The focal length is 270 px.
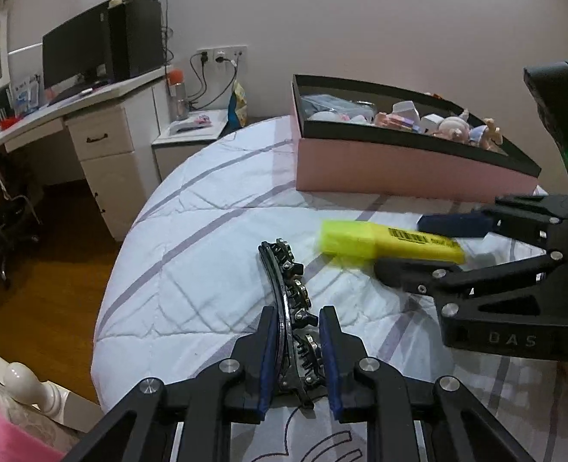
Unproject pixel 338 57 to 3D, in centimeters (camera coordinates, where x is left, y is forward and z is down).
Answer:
(-25.5, 108.9, -85.8)

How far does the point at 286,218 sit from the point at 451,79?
154.7 centimetres

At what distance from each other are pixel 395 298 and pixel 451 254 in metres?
0.054

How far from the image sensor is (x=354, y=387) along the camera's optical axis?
0.066 metres

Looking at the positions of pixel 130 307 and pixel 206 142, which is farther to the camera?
pixel 206 142

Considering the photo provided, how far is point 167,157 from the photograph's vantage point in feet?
3.392

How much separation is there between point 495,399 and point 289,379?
10.9cm

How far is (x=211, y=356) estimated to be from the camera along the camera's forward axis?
0.352ft

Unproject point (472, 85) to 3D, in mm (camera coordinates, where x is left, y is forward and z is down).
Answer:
(-1077, 1081, -876)

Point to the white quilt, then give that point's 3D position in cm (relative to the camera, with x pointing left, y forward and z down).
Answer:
[181,264], at (6.0, 14.7, 1.9)

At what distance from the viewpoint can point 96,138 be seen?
78.9cm

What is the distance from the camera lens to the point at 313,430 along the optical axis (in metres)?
0.083

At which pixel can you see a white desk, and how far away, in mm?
(100,130), 772 mm

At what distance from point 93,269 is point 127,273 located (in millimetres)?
1226

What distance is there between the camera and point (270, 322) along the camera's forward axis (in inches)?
3.95

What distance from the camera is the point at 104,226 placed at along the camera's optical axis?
4.137 feet

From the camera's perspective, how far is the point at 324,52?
1075 mm

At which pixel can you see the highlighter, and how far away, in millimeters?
(388, 240), 144 millimeters

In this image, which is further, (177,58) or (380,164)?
(177,58)

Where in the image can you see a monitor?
(74,55)

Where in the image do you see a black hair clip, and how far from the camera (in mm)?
(291, 294), 129 mm
